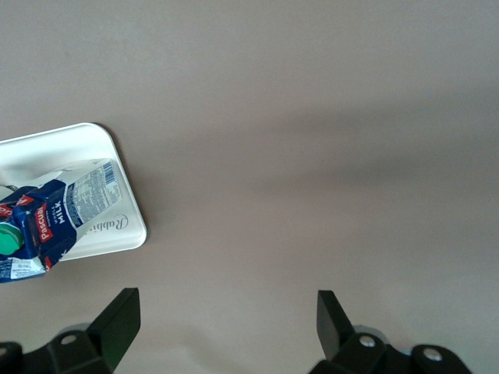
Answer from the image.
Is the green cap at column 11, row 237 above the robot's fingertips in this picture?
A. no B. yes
B. yes
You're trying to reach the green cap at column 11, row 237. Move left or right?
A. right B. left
B. left
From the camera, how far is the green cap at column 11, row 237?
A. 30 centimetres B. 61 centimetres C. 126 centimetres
A. 30 centimetres
